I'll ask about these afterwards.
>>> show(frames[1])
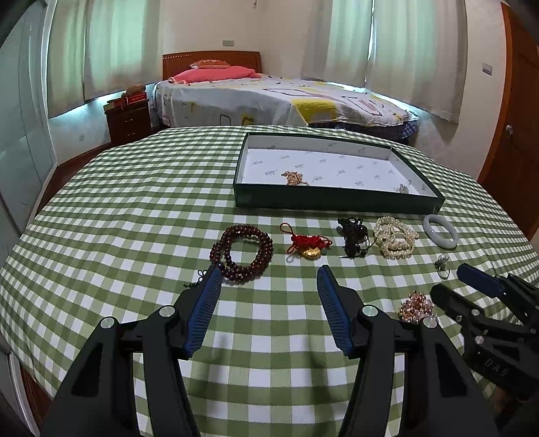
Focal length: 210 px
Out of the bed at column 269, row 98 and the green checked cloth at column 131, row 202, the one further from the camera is the bed.
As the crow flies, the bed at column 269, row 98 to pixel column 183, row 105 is 89 cm.
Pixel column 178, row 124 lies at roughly 140 cm from the camera.
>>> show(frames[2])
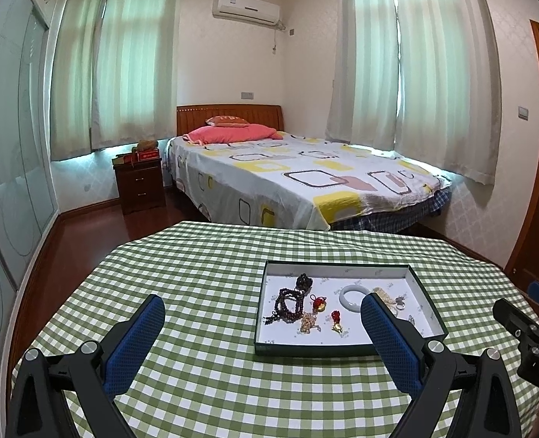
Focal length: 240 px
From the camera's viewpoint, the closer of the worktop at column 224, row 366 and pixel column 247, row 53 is the worktop at column 224, row 366.
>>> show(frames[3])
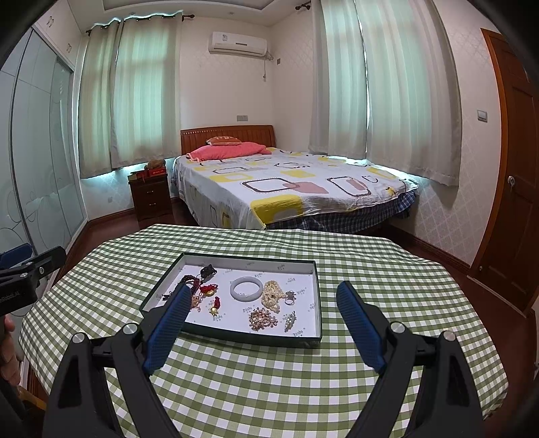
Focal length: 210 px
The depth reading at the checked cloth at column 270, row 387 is 23 cm.
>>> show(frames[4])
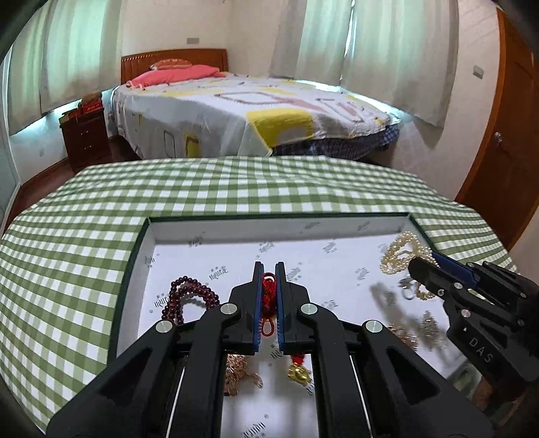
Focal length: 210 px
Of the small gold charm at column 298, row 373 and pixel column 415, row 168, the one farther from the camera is pixel column 415, row 168.
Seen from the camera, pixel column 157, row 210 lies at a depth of 25 cm.
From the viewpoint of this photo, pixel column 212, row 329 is 7 cm away.
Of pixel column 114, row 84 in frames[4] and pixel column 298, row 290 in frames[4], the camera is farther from pixel column 114, row 84 in frames[4].
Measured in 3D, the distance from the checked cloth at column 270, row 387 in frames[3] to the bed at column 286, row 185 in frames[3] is 85 cm.
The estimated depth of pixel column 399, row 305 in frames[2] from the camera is 40 cm.
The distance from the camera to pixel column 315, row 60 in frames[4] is 137 cm.
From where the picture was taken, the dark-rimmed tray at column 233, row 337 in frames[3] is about 30 cm away.
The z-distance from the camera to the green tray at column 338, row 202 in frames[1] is 26 cm.
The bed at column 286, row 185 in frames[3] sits 95 cm from the camera.
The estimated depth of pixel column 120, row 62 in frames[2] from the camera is 160 cm.
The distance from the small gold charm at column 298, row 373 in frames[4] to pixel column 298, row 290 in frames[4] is 9 cm.
